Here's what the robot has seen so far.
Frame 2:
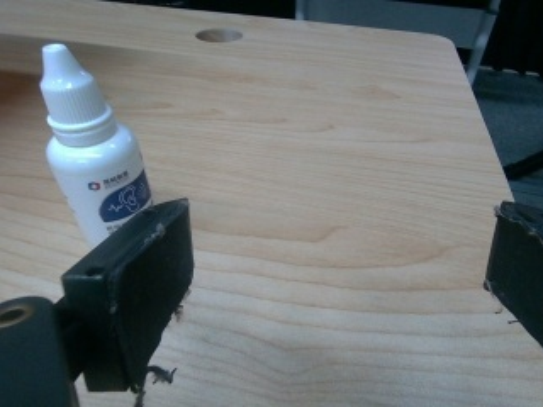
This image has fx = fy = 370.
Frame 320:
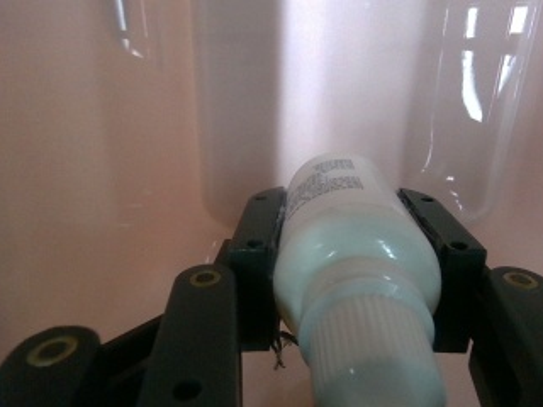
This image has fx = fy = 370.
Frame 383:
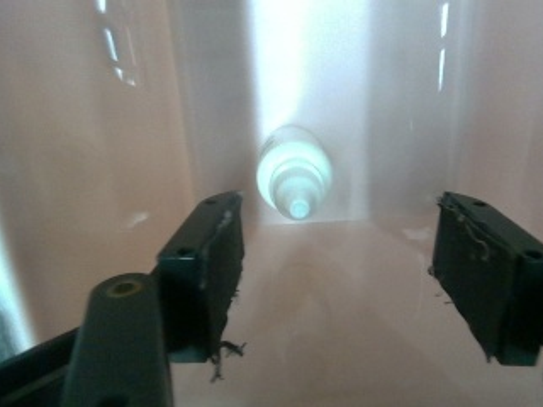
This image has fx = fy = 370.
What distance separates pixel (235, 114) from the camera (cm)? 18.9 centimetres
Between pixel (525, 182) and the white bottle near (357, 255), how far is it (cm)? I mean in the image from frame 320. 14.5 centimetres
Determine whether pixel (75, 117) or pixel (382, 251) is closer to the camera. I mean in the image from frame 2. pixel (75, 117)
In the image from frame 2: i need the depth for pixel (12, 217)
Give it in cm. 18.3 centimetres
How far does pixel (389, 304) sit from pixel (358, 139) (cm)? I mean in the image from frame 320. 12.0 centimetres
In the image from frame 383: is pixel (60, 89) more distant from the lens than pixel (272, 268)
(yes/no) no
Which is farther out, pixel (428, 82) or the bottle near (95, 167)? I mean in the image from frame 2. pixel (428, 82)
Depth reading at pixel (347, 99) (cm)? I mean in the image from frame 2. 28.6 centimetres
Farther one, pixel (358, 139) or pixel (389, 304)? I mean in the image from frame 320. pixel (358, 139)
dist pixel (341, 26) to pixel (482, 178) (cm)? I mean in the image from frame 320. 9.7 centimetres
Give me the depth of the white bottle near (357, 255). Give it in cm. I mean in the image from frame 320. 6.8 centimetres
